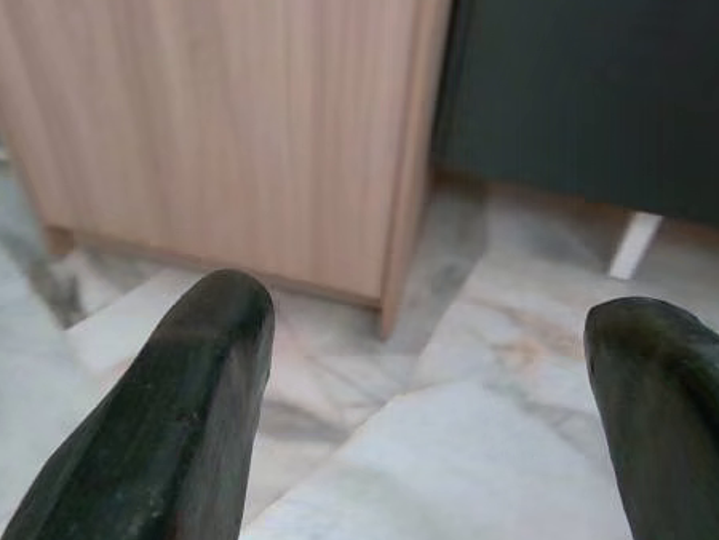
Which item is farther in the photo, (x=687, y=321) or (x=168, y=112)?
(x=168, y=112)

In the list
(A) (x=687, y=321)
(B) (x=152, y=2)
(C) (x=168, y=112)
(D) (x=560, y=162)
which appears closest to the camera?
(A) (x=687, y=321)

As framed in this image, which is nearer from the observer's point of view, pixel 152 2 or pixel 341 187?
pixel 152 2

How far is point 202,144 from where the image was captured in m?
0.821

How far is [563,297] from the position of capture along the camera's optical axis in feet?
3.549

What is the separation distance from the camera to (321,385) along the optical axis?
0.933 m

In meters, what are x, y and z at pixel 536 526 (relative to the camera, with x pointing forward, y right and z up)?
(0.802, 0.223, -0.324)

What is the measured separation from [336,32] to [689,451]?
2.170 feet

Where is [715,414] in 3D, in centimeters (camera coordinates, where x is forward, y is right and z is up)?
(6.6, 3.8, -1.5)

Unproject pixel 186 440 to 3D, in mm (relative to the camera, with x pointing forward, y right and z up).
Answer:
(62, -16, -16)

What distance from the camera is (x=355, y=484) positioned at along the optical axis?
831 mm

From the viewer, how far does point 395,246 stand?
2.813ft

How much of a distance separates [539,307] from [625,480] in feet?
3.310

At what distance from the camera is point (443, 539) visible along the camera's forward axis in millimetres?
786

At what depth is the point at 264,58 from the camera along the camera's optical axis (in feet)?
2.347

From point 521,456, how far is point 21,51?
0.813m

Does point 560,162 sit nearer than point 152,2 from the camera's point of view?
No

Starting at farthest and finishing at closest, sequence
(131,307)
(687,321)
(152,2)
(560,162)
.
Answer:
1. (131,307)
2. (560,162)
3. (152,2)
4. (687,321)

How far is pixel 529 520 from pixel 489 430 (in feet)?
0.434

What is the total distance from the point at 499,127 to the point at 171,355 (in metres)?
0.865

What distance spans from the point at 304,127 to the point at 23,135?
403mm

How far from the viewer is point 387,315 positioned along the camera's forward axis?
0.955 meters

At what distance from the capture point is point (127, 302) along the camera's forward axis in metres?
1.012
